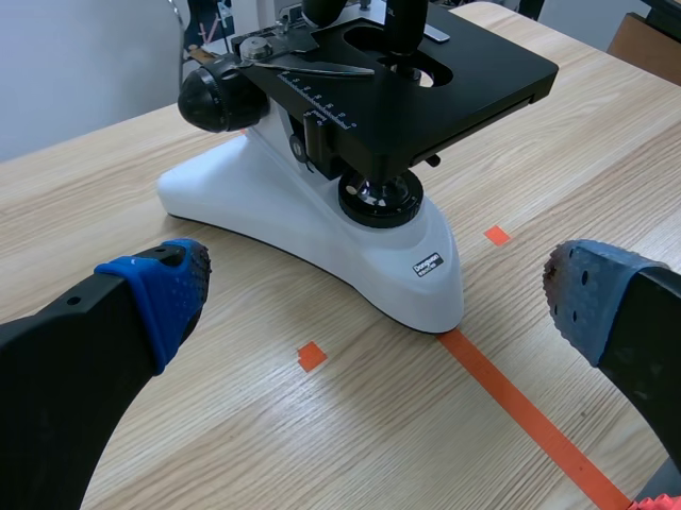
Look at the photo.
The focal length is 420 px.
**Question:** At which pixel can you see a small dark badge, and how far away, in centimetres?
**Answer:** x=429, y=265, 31.3 cm

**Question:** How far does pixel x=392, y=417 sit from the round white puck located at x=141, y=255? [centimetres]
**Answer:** I can't spot any round white puck.

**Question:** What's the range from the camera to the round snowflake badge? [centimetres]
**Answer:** The camera can't see the round snowflake badge from here.

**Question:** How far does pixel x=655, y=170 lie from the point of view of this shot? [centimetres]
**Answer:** Roughly 47.7 cm.

